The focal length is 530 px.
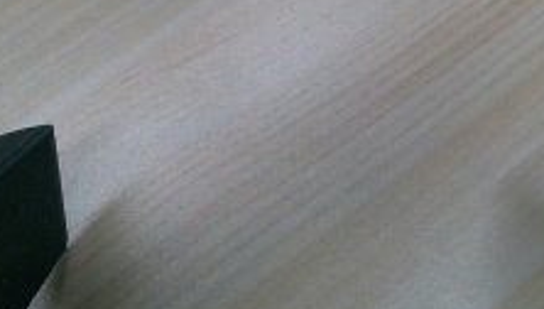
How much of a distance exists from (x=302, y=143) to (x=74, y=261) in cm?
6.1

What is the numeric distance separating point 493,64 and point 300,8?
0.182ft

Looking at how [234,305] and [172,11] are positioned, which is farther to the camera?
[172,11]

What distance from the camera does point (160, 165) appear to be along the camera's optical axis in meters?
0.133

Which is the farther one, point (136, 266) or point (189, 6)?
point (189, 6)

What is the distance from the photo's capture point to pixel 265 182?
131mm

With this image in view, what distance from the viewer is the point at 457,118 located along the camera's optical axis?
13.7 cm

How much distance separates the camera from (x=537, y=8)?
150 mm

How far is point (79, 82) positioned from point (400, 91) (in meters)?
0.086

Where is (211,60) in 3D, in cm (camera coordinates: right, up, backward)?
(-1.7, 2.6, -14.4)

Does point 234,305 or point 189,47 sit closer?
point 234,305

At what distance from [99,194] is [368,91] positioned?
73 mm

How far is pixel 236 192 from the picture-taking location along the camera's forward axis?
13.0cm

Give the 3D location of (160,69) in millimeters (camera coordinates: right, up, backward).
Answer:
(-31, 23, -143)

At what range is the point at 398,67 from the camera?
14.3cm

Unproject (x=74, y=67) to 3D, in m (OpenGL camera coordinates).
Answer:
(-0.054, 0.024, -0.144)

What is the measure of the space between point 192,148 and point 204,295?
0.118 feet

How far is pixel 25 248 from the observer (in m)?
0.084

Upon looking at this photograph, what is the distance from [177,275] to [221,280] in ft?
0.033

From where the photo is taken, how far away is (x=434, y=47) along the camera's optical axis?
145mm

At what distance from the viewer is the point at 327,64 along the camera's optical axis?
0.471 feet
